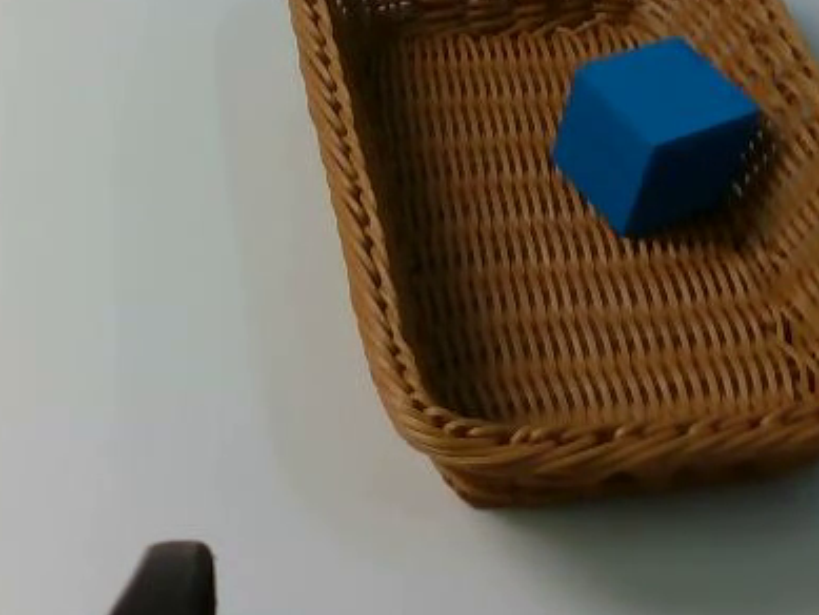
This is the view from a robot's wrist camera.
> How wide is the blue cube at pixel (657, 131), for grasping purposes?
(A) 13.6 cm (B) 4.5 cm (C) 7.9 cm
C
> Could you tell me how far apart the basket at pixel (563, 359) and the blue cube at pixel (657, 131) really are?
(A) 9.2 cm (B) 18.6 cm
A
> Find the distance between the basket at pixel (563, 359) and the camera.
(A) 26.2 cm (B) 48.2 cm (C) 88.8 cm (D) 14.2 cm
B
